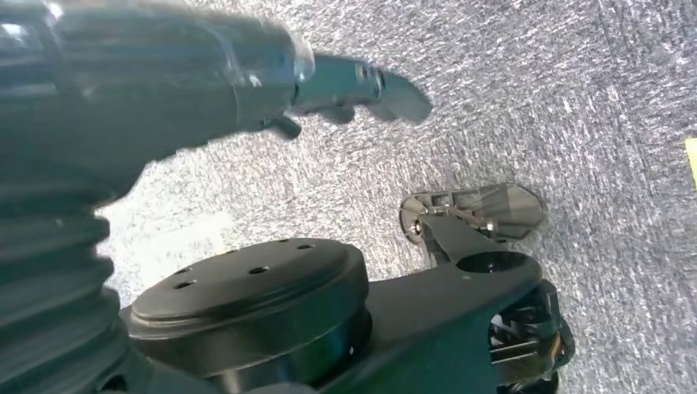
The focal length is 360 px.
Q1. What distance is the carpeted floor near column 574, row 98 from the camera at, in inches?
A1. 18.2

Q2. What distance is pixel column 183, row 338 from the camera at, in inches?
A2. 4.4

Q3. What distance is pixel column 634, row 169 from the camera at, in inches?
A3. 17.8

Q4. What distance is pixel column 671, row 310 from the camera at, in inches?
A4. 18.5

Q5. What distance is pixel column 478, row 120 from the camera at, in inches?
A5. 20.5

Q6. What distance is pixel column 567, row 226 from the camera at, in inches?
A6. 19.6

